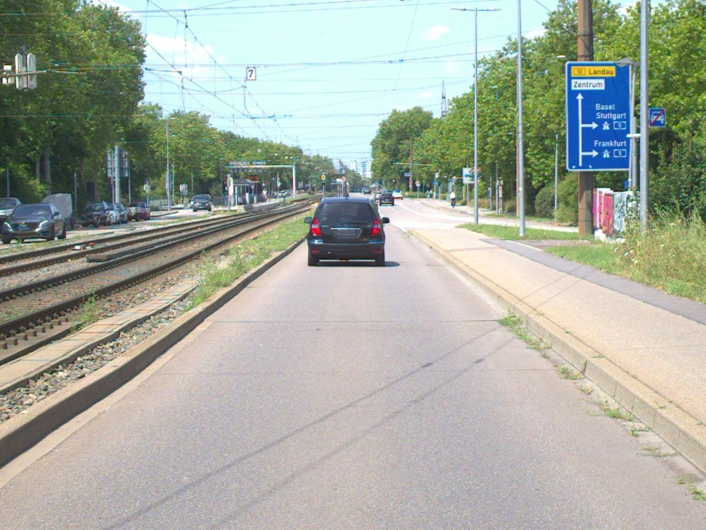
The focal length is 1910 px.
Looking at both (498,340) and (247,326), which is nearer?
(498,340)

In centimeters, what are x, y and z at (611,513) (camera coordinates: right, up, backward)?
(130, -124, -961)

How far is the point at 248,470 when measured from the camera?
35.9 ft

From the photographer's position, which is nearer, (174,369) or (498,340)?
(174,369)

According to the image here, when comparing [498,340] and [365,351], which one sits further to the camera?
[498,340]

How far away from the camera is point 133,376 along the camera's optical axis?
16.2 metres

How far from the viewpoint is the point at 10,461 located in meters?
10.9

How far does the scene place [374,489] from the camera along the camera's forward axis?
10237 millimetres

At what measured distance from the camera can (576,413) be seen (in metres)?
14.0

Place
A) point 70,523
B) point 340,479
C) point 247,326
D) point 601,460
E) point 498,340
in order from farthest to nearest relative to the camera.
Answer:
point 247,326 → point 498,340 → point 601,460 → point 340,479 → point 70,523

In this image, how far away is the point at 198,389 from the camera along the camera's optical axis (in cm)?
1570

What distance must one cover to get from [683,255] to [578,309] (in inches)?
216

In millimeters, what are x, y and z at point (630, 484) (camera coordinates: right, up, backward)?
(1549, -1214, -10647)

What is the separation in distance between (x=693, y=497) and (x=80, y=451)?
3.86 m

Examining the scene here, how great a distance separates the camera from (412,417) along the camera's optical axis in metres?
13.7

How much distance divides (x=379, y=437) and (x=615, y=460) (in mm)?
1774

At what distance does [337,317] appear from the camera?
2425 cm

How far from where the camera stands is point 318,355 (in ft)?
62.4

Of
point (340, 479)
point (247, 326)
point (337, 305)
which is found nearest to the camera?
point (340, 479)

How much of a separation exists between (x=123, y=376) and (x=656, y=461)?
5431 mm

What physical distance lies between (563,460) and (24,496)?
3402 millimetres

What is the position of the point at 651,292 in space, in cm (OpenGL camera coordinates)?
(407, -38, -2595)

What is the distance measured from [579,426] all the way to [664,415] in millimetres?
585
